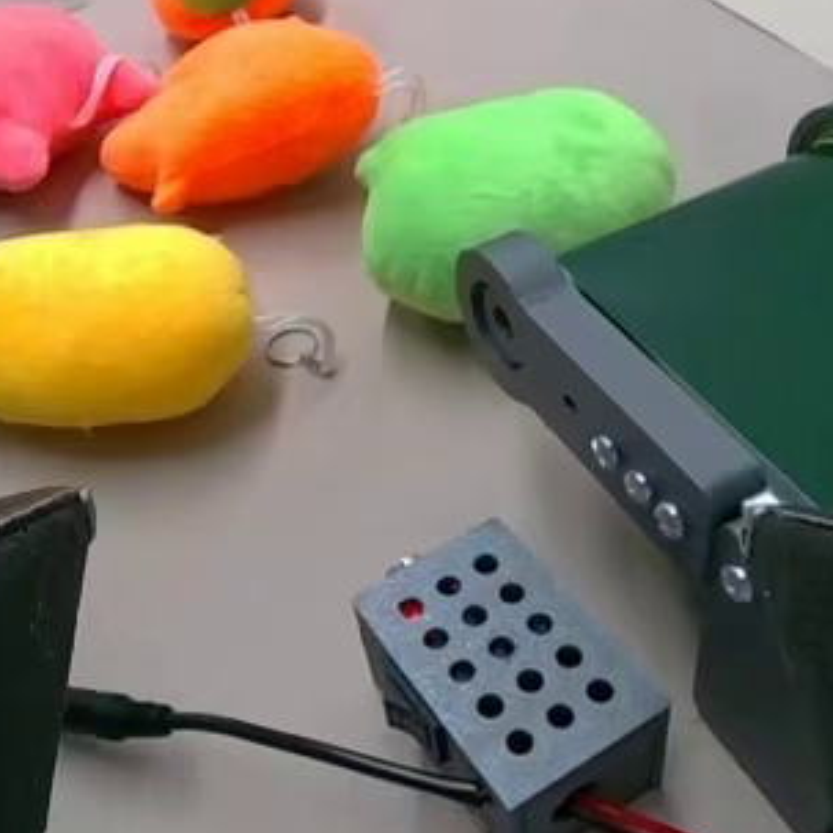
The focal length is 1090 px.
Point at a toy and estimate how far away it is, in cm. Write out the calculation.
Location: (559, 166)
Edge pixels: (367, 257), (633, 113)
Size in the image = sqrt((633 - 367)**2 + (257 - 113)**2) = 302 px
Actual size ~ 9.1 cm
Distance = focal length * actual size / size in the image = 1090 * 9.1 / 302 = 32.8 cm
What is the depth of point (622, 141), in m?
0.32
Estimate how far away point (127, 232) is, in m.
0.32
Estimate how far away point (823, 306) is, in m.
0.23
